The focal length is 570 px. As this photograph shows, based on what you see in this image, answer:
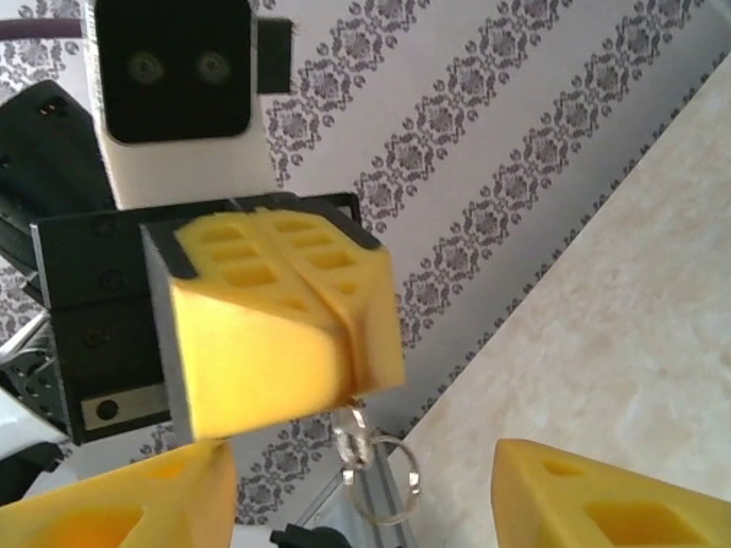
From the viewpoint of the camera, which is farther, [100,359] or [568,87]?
[568,87]

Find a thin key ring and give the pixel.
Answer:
(407, 483)

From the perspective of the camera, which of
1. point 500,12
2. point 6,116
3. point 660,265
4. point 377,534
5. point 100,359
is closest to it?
point 100,359

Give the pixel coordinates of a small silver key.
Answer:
(356,425)

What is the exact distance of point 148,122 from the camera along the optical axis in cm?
15.5

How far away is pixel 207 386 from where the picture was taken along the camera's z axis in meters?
0.11

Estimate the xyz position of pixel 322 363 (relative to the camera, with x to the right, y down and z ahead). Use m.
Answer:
(-0.008, 0.016, 0.104)

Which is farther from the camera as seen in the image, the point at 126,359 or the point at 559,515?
the point at 126,359

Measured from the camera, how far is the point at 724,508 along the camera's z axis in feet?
0.23

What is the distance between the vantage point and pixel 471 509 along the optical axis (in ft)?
1.75

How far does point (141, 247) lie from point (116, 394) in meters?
0.04

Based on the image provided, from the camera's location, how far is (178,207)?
16.4 centimetres

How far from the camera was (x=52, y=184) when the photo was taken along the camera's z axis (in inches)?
8.27

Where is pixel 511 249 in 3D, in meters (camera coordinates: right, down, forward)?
(0.192, -0.033, 0.749)

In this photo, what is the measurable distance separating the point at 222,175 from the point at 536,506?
13.3 centimetres

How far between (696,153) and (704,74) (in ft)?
0.71

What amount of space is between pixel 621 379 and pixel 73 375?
44.6cm

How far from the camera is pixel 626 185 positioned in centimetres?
65.8

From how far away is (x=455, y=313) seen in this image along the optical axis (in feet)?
2.49
